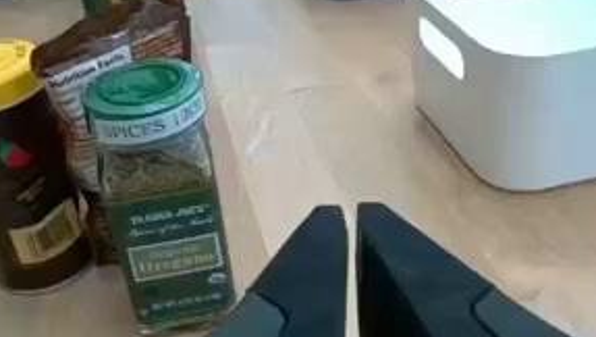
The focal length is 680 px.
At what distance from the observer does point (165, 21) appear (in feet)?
0.947

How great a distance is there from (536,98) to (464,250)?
0.254 ft

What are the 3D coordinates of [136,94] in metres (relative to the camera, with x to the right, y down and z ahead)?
(-0.057, -0.026, 0.236)

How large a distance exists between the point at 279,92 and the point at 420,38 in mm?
113

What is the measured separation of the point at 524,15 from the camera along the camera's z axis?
17.00 inches

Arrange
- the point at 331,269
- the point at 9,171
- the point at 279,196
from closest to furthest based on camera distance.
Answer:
the point at 331,269 → the point at 9,171 → the point at 279,196

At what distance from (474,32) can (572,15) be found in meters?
0.159

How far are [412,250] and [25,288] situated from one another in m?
0.264

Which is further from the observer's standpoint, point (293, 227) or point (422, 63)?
point (422, 63)

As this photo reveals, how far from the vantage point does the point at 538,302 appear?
28.7cm

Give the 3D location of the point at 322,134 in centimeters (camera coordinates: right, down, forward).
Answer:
(1.5, -2.1, 40.7)

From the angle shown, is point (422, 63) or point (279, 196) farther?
point (422, 63)

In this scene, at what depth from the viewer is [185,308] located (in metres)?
0.279

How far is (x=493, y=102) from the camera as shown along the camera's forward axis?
320 mm

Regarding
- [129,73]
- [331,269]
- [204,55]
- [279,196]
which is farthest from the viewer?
[204,55]

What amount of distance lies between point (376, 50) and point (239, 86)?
10.9 cm

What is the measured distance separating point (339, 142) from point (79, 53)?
7.04 inches

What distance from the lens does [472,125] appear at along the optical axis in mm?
345

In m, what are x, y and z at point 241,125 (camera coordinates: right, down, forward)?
(-0.035, -0.027, 0.423)

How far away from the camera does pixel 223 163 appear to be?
1.276 ft

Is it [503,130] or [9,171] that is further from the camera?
[503,130]

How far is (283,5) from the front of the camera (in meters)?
0.592

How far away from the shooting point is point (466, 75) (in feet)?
1.098
